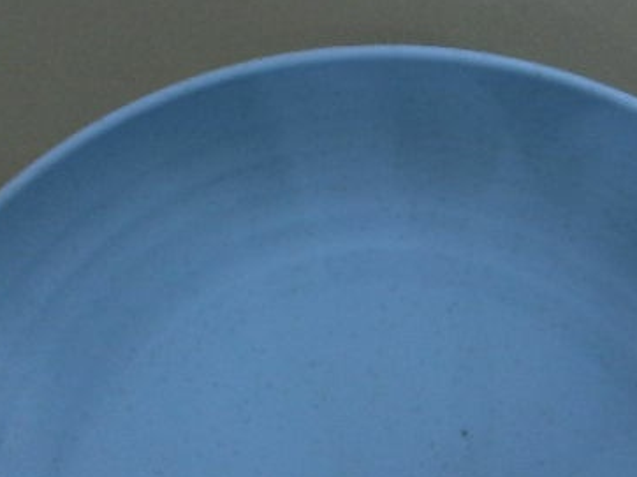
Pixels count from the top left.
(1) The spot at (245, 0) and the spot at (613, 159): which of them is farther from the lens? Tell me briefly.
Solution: The spot at (245, 0) is more distant.
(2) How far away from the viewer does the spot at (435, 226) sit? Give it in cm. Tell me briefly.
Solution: Close to 17.5 centimeters.
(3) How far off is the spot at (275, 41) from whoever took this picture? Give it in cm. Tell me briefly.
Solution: Depth: 18.6 centimeters.
